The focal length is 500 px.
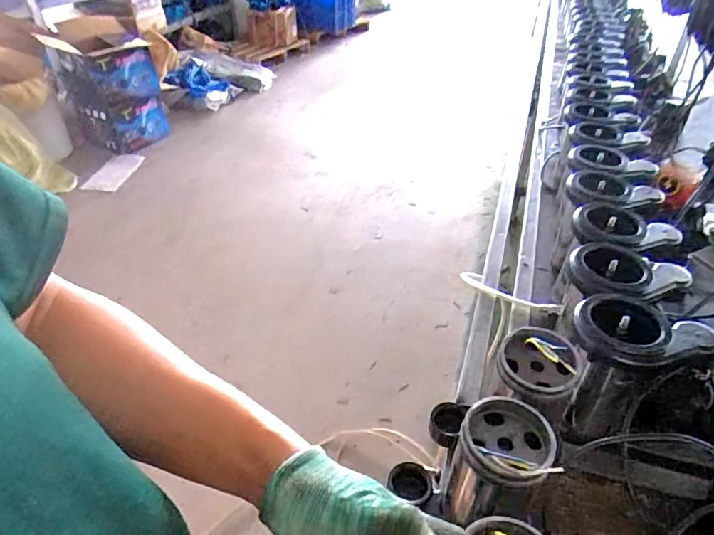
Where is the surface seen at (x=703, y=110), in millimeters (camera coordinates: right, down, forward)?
(1263, -571, 1756)

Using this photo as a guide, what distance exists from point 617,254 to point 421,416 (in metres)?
1.092

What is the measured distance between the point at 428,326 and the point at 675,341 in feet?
4.451

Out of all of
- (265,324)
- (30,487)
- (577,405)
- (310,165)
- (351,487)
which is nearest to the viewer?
(30,487)

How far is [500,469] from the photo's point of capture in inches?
17.81

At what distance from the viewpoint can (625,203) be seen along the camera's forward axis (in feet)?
2.898

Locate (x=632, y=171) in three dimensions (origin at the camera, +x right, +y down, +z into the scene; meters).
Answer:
(0.561, -0.196, 0.987)

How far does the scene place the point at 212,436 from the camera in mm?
359

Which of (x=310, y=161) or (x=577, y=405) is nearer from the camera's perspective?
(x=577, y=405)

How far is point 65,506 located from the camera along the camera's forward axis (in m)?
0.242

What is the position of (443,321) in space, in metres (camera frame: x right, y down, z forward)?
(0.350, 0.220, 1.994)

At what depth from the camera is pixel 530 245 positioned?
1080 millimetres

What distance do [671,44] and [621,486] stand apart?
1.810 metres

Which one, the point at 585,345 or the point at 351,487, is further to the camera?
the point at 585,345

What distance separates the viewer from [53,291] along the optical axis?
391 millimetres

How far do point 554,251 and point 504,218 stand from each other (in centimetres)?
21.1

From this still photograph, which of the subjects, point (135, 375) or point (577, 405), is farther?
point (577, 405)

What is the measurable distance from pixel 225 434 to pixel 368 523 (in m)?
0.121

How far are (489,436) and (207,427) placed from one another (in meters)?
0.287

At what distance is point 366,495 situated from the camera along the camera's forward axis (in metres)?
0.315

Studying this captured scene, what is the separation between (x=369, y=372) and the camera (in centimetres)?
181.7

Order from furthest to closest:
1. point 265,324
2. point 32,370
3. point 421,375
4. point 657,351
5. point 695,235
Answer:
point 265,324, point 421,375, point 695,235, point 657,351, point 32,370

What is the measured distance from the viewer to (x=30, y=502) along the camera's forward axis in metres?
0.224
